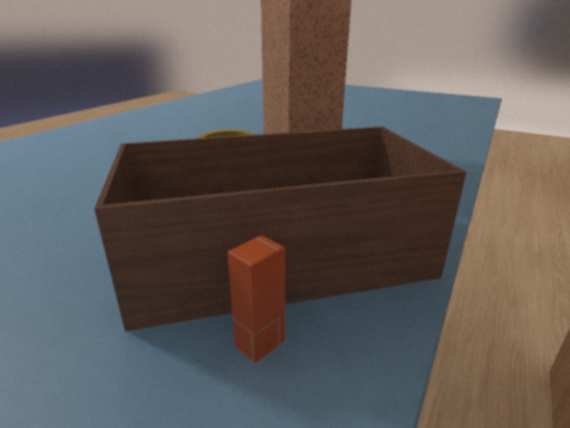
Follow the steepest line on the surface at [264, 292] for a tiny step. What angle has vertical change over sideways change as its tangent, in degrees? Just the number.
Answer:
90
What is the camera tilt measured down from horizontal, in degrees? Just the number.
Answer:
27
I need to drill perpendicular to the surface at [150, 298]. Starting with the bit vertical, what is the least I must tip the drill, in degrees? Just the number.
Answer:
90
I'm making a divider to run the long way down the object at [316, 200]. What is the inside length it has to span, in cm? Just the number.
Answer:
25.2
